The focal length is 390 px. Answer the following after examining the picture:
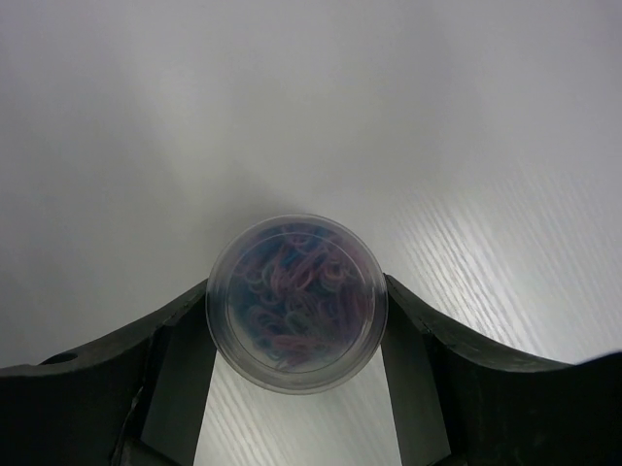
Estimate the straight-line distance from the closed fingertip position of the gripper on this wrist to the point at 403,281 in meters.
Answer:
0.061

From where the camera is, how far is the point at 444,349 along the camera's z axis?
0.079 metres

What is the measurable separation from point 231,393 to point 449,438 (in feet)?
0.440

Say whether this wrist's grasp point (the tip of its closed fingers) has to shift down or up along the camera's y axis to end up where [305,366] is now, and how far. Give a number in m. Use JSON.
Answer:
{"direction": "down", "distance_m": 0.021}

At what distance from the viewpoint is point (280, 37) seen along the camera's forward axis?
0.595 feet

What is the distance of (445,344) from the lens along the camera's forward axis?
0.267 feet

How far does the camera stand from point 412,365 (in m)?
0.098

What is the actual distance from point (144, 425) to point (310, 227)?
0.068 m

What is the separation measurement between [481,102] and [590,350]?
0.445 ft

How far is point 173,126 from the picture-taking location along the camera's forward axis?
0.588ft

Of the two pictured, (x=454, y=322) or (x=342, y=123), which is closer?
(x=454, y=322)

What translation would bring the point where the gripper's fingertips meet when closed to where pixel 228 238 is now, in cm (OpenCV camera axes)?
(-3.5, -1.8, 3.3)

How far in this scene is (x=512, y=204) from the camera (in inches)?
7.40

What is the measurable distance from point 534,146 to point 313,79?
11.3 cm

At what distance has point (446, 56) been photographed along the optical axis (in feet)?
0.609

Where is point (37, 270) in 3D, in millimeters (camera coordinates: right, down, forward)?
(-128, 16, 177)

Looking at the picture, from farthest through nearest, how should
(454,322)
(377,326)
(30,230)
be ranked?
1. (30,230)
2. (377,326)
3. (454,322)

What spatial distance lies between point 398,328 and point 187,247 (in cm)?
11.1

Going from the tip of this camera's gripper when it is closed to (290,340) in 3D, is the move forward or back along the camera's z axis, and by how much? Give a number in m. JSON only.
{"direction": "back", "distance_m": 0.031}

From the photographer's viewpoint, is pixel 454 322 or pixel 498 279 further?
pixel 498 279

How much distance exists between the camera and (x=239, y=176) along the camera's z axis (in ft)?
0.596

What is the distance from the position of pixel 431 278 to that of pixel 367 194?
51 millimetres

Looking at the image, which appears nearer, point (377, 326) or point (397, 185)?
point (377, 326)

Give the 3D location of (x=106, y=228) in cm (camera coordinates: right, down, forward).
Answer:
(-9.7, -0.3, 17.9)

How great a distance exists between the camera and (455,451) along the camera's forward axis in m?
0.070

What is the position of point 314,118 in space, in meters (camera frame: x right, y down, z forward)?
(0.001, -0.056, 0.183)

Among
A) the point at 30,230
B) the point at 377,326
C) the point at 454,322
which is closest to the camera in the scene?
the point at 454,322
